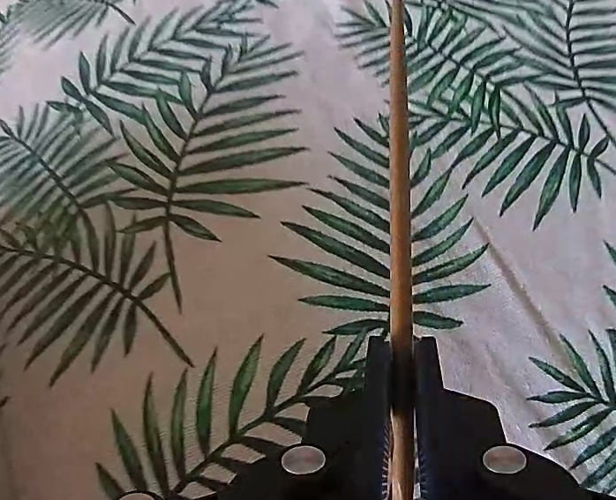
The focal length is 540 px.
[INFO] nearer item, pixel (x=552, y=307) vs pixel (x=457, y=81): pixel (x=552, y=307)
[INFO] straight-line distance pixel (x=278, y=324) to pixel (x=501, y=11): 8.3 inches
[INFO] pixel (x=315, y=264) z-depth: 8.2 inches
[INFO] pixel (x=15, y=50) to pixel (x=11, y=121) straight line: 2.7 inches
[INFO] depth to pixel (x=278, y=324): 7.9 inches
